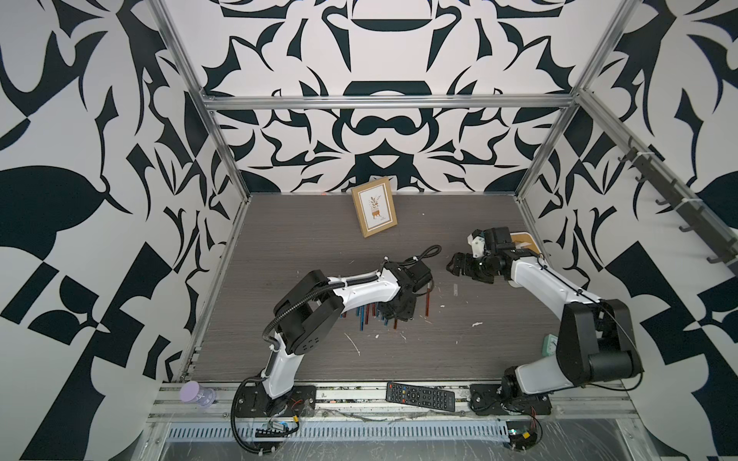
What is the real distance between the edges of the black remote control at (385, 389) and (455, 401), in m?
0.18
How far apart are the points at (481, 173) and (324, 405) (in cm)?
99.6
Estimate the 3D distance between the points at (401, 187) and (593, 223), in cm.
68.0
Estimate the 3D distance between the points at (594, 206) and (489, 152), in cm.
39.8
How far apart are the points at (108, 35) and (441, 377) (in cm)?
112.5
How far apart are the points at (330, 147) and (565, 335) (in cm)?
91.4
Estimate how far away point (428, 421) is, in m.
0.73
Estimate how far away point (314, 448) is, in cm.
69.7
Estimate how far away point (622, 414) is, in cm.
74.6
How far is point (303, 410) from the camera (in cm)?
73.7
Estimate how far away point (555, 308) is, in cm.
52.2
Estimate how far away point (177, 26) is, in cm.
79.3
